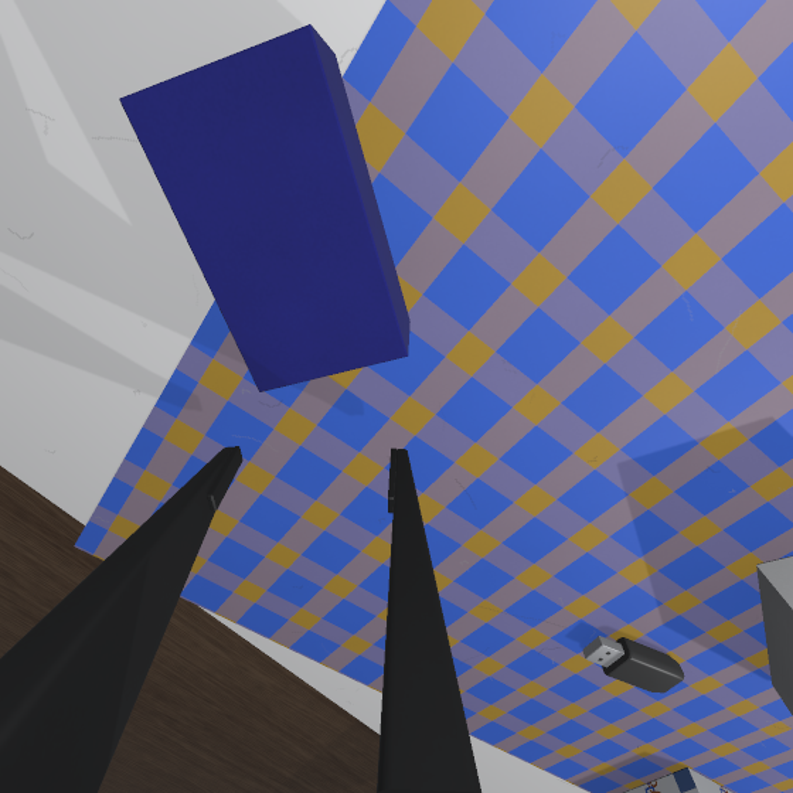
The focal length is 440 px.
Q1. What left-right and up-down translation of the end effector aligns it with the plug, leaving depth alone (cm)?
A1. Adjust 12.8 cm to the right and 10.7 cm down.

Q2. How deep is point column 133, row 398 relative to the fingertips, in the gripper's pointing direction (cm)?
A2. Estimated 1.4 cm.

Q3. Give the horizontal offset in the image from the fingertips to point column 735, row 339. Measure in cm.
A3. About 12.6 cm to the right.

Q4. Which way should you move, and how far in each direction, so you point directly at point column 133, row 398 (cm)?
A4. Slide 6.4 cm to the left and 1.1 cm up.

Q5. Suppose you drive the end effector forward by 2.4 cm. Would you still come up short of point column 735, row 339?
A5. no

